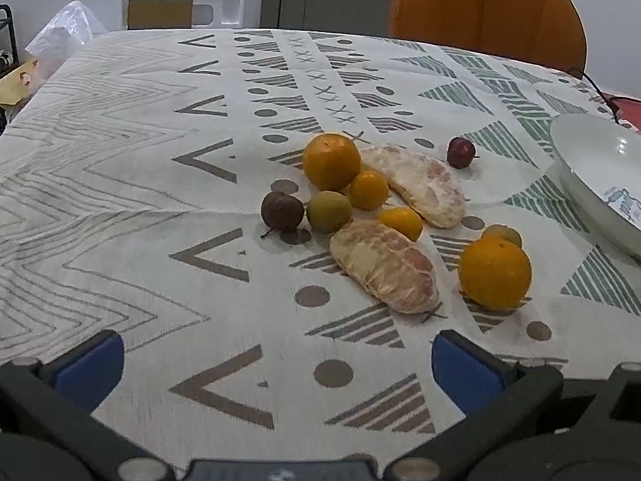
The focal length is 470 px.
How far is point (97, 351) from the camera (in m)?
0.11
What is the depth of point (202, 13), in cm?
163.3
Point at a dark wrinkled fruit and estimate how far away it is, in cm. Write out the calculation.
Location: (283, 213)
Edges: (261, 205), (302, 219)
Span in the image = √((302 - 261)² + (219 - 205)²) = 43 px
Actual span ≈ 2.5 cm
Distance = focal length × actual span / span in the image = 470 × 2.5 / 43 = 27.3 cm
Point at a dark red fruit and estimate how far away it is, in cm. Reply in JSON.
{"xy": [460, 156], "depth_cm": 35.0}
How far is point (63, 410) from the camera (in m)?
0.07
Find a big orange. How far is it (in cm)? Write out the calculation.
Location: (332, 159)
Edges: (310, 141), (351, 181)
Span in the image = √((351 - 310)² + (181 - 141)²) = 57 px
Actual span ≈ 3.8 cm
Distance = focal length × actual span / span in the image = 470 × 3.8 / 57 = 31.3 cm
